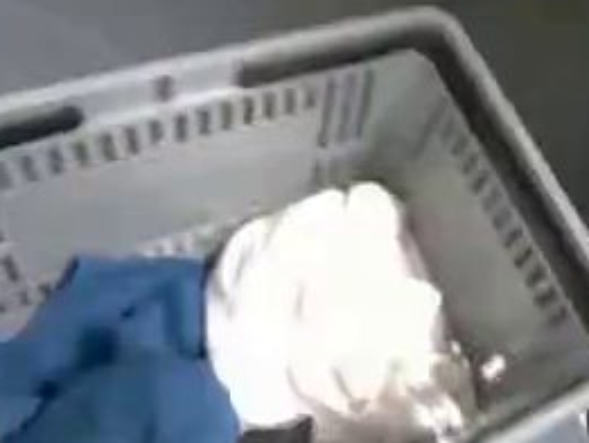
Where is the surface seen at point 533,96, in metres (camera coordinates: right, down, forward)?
(0.283, -0.148, 0.850)

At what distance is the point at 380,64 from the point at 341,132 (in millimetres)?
75

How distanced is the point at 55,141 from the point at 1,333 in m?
0.194

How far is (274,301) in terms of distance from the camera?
1.964 ft

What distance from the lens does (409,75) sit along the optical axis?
22.82 inches

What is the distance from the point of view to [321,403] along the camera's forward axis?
1.855ft

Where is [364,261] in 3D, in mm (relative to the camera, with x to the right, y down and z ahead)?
(59, 32, 603)

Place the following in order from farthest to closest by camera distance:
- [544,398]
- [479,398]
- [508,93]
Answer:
[508,93] → [479,398] → [544,398]

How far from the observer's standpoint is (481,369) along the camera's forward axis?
1.927ft

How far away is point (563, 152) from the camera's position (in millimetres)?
817

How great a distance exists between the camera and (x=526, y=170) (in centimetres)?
50.2

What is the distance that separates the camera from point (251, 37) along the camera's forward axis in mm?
829

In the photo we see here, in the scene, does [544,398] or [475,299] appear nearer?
[544,398]

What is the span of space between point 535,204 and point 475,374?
16.7 cm

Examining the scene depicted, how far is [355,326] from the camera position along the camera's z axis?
1.895 feet

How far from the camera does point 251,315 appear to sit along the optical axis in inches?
23.48

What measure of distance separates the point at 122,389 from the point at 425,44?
0.327m

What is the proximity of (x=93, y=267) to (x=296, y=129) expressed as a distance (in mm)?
191

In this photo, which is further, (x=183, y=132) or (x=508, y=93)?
(x=508, y=93)

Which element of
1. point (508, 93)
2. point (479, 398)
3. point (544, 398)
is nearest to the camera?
point (544, 398)

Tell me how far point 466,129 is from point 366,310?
15.9 cm

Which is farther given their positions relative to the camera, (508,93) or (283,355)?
(508,93)

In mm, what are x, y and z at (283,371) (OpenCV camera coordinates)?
(-6, 116, 581)
